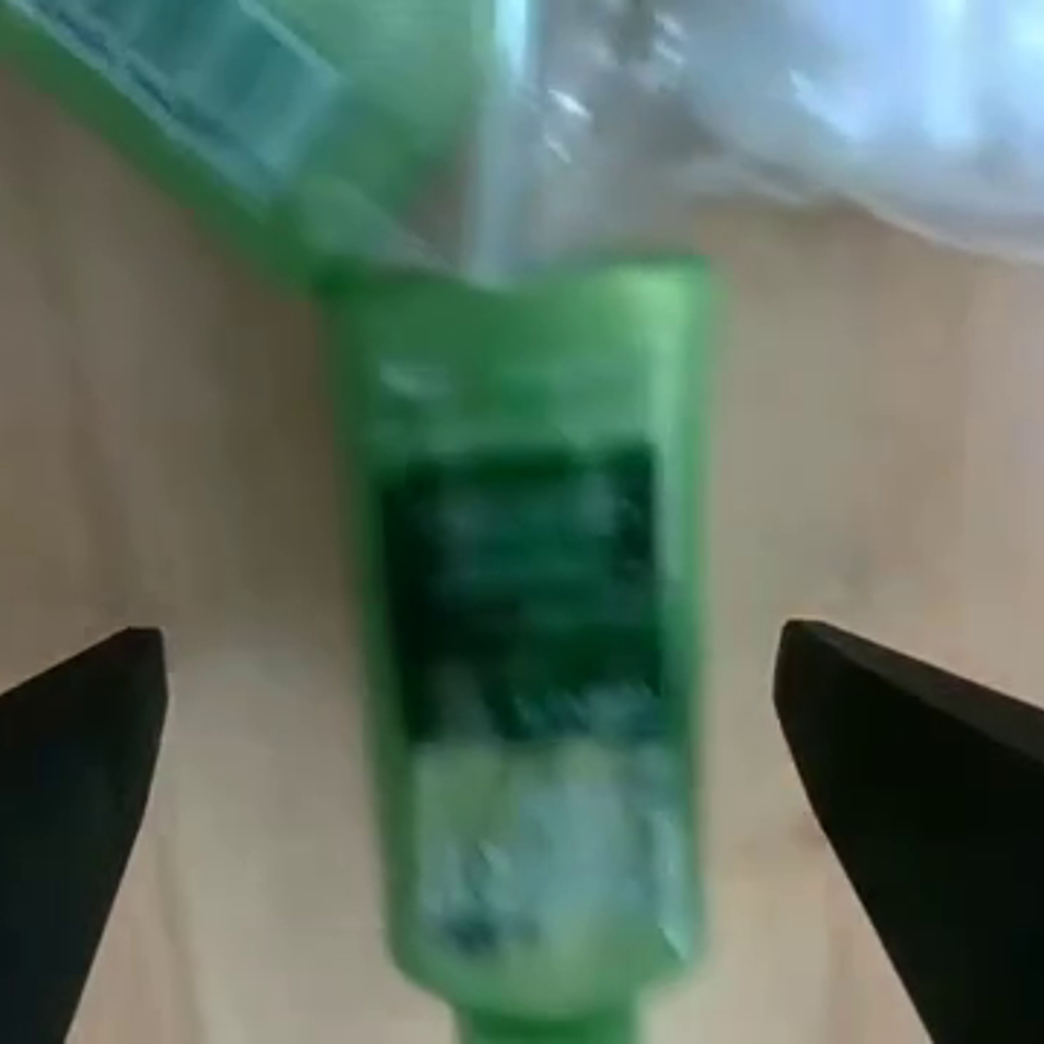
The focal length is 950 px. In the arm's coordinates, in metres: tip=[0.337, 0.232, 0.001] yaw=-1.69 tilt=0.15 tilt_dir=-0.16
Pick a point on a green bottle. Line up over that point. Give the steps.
Green bottle: at (520, 392)
Spot straight below the gripper: (493, 679)
Gap right in the image: about 0.000 m
Gap up in the image: about 0.034 m
Image right, in the arm's axes = (cos(yaw), sin(yaw)) = (cos(-1.69), sin(-1.69)) = (-0.119, -0.993)
Image up, in the arm's axes = (-sin(yaw), cos(yaw)) = (0.993, -0.119)
Move = gap right * image right + gap up * image up = 0.000 * (-0.119, -0.993) + 0.034 * (0.993, -0.119) = (0.034, -0.004) m
New position = tip + move = (0.337, 0.232) + (0.034, -0.004) = (0.371, 0.228) m
Length of the move = sqrt(0.034^2 + (-0.004)^2) = 0.034 m
Lined up already (within 0.02 m)? 0.034 >= 0.02, so no
